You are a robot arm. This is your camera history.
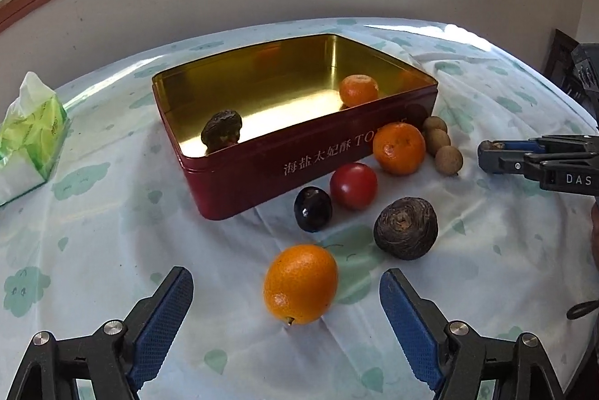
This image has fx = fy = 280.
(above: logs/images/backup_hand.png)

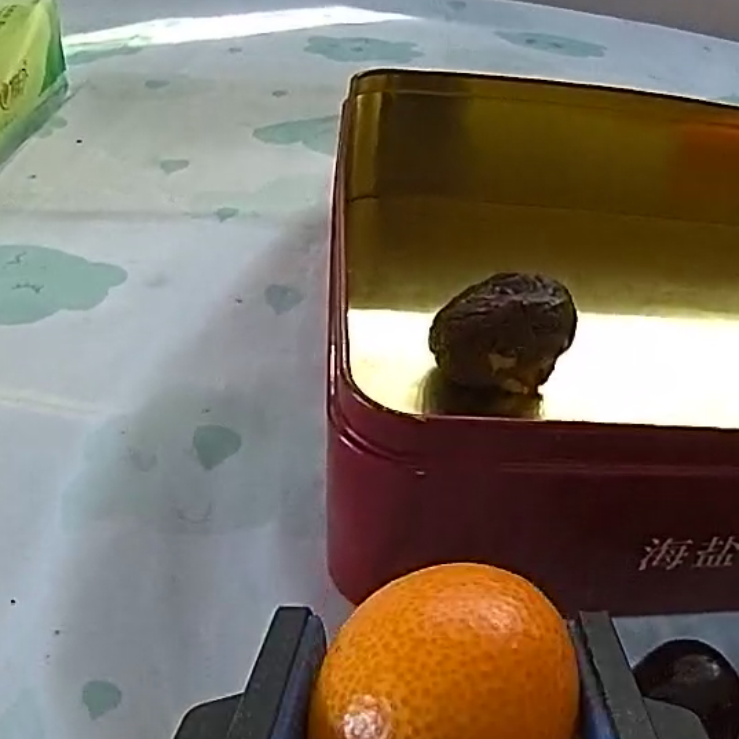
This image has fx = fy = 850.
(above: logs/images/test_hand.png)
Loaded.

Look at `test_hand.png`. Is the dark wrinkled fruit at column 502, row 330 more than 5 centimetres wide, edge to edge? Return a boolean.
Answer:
False
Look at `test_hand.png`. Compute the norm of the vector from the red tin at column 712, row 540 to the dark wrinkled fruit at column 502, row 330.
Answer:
7 centimetres
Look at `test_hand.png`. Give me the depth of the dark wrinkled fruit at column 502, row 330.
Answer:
20 centimetres
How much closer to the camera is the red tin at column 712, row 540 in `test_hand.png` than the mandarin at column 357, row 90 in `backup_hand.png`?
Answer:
9 centimetres
